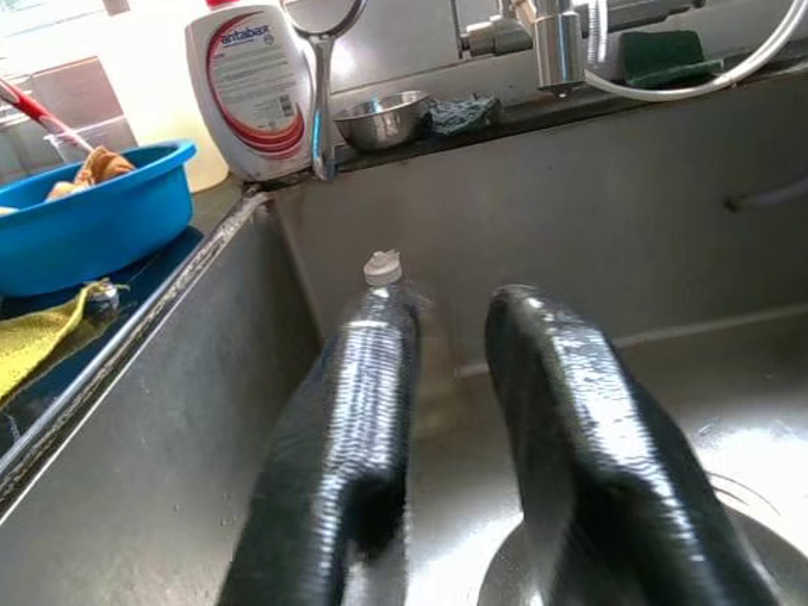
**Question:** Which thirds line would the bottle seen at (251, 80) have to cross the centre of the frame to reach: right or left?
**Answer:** right

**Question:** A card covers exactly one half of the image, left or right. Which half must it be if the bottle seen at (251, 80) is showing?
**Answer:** right

